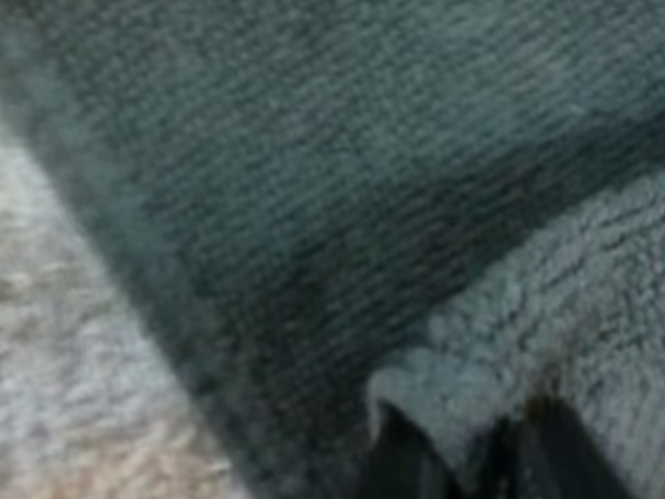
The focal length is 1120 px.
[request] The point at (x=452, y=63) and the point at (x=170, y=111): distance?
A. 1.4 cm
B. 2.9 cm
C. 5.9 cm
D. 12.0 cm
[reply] B
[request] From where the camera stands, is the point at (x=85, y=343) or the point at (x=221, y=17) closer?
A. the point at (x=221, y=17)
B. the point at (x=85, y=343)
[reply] A
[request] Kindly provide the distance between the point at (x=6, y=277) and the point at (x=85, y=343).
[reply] 1.3 cm.
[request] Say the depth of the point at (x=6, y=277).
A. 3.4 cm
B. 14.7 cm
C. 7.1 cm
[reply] B
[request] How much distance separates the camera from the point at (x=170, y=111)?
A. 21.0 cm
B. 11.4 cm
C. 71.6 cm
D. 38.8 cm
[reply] B
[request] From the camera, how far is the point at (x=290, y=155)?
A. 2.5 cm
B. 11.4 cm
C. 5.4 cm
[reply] B
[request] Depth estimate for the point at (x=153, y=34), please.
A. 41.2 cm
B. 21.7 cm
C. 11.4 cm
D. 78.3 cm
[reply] C
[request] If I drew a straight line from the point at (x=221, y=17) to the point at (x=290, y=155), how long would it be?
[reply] 1.5 cm.
